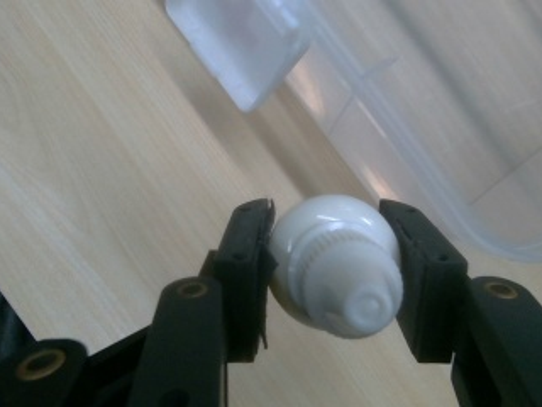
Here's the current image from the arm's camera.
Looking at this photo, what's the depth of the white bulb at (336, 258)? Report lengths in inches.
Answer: 2.9 in.
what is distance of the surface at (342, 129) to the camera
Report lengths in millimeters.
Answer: 230 mm.
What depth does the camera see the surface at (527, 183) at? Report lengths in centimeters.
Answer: 23.2 cm.
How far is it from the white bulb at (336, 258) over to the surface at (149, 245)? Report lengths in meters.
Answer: 0.176 m.
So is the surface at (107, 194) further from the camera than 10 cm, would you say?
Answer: Yes.
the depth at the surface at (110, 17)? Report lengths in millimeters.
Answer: 231 mm.
